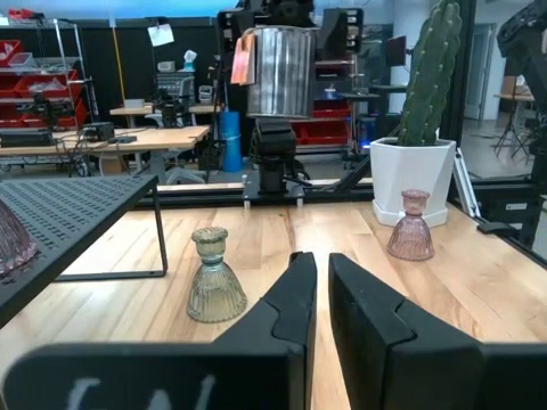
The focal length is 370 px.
I'd like the distance from the camera to the surface at (x=398, y=185). (in feet) No need to be exact.
2 ft
i need the depth for the surface at (x=75, y=91)
1) 28 ft
2) 14 ft
2)
For the surface at (x=146, y=92) and the surface at (x=187, y=211), how much farther from the camera is the first?
1) 6 ft
2) 12 ft
3) 3 ft
2)
Find the distance between the surface at (x=62, y=85) and the camera.
1) 14 ft
2) 6 ft
1)
whether the surface at (x=432, y=196) is farther from the viewer than the surface at (x=479, y=154)
1) No
2) Yes
1)
